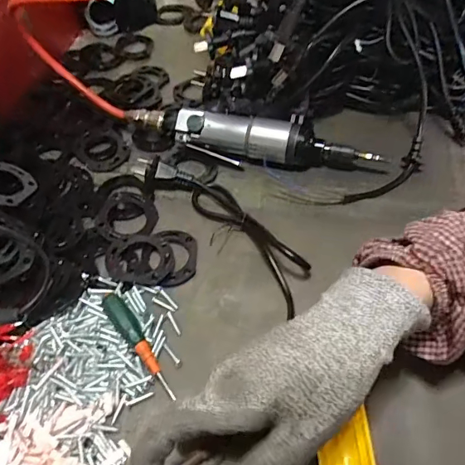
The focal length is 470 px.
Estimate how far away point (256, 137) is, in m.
0.46
